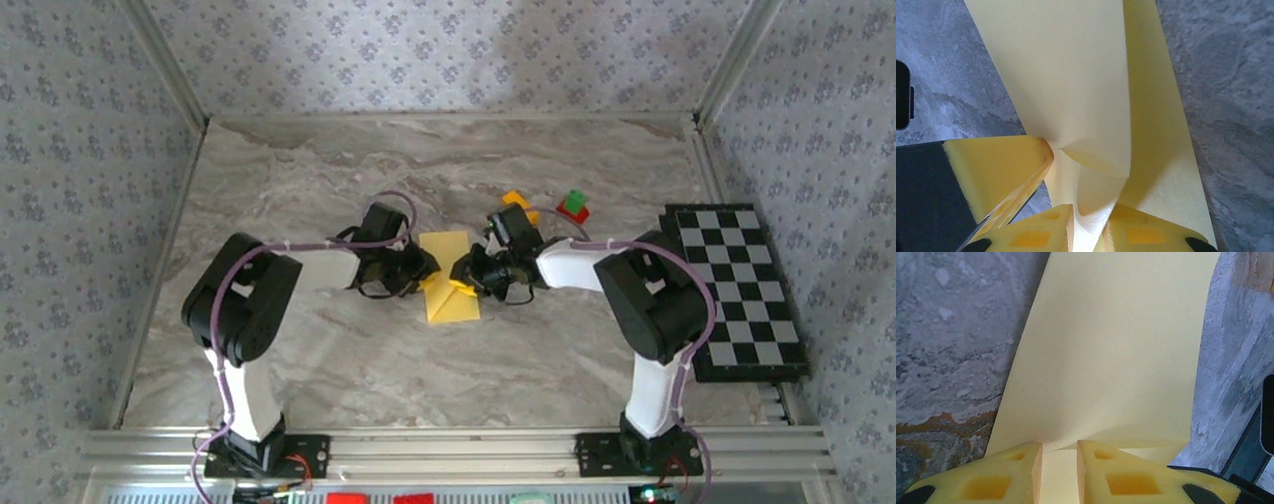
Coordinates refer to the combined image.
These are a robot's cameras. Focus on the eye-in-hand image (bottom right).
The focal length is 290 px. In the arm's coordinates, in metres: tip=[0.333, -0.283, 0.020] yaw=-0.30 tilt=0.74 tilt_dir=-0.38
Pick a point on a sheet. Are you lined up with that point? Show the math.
Sheet: pixel (1123, 317)
Where the gripper would land, going straight down: (1050, 451)
Error right in the picture ≈ 0.031 m
Error up in the picture ≈ 0.038 m
Picture right, in the arm's axes = (cos(yaw), sin(yaw)) = (cos(-0.30), sin(-0.30)) = (0.955, -0.296)
Picture up, in the arm's axes = (-sin(yaw), cos(yaw)) = (0.296, 0.955)
Move = error right × picture right + error up × picture up = 0.031 × (0.955, -0.296) + 0.038 × (0.296, 0.955) = (0.041, 0.027) m
Target = tip + move = (0.333, -0.283) + (0.041, 0.027) = (0.374, -0.256) m
Distance to move = √(0.041² + 0.027²) = 0.049 m
Lined up (within 0.02 m)? 0.049 ≥ 0.02, so no
